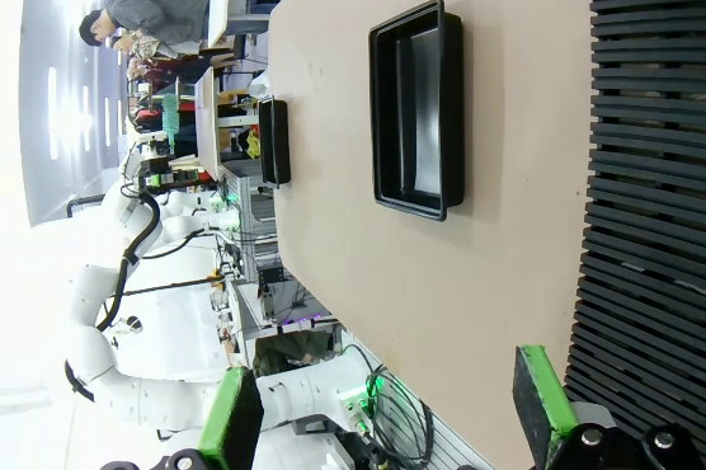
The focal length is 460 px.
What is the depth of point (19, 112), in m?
2.672
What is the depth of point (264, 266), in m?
2.620
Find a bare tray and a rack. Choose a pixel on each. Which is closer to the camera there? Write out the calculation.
Bare tray: at (417, 108), depth: about 45.0 cm
Rack: at (699, 184), depth: about 19.5 cm
Depths: 19.5 < 45.0
Answer: rack
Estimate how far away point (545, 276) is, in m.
0.330
